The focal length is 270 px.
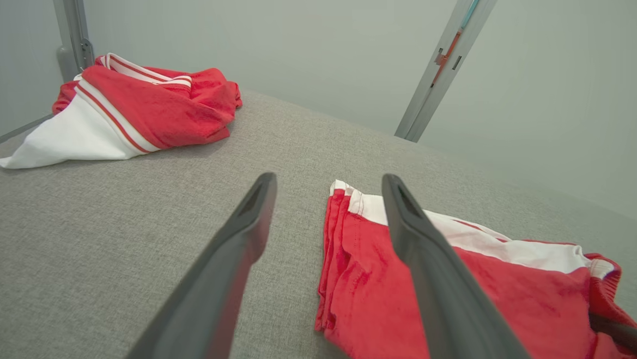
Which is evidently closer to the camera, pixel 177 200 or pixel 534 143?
pixel 177 200

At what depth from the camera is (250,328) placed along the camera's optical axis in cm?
17.9

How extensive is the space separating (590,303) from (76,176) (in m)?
0.480

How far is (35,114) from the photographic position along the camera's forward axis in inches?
25.47

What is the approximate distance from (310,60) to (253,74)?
174mm

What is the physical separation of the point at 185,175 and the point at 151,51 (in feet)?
2.382

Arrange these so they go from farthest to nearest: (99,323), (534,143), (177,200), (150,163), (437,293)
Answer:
1. (534,143)
2. (150,163)
3. (177,200)
4. (99,323)
5. (437,293)

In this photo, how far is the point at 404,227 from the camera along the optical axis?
3.12 inches

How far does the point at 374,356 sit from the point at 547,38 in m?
0.792

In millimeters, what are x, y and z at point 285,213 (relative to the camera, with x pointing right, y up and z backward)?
(-30, -32, -252)

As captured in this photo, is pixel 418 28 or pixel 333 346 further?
pixel 418 28

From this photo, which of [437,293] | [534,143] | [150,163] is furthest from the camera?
[534,143]

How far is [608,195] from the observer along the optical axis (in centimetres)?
77.8

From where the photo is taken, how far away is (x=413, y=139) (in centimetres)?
78.6

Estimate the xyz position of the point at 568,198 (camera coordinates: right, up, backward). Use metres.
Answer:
(0.460, -0.035, -0.469)

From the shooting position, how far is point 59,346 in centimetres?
14.9

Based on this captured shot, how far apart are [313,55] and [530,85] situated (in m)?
0.566

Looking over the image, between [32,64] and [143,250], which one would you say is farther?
[32,64]

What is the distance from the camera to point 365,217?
0.262 metres

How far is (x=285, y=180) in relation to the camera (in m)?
0.287

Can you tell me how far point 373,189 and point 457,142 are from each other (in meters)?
0.582

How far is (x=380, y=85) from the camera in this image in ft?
2.322

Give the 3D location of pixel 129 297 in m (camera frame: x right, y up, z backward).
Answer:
(-0.124, -0.077, -0.174)
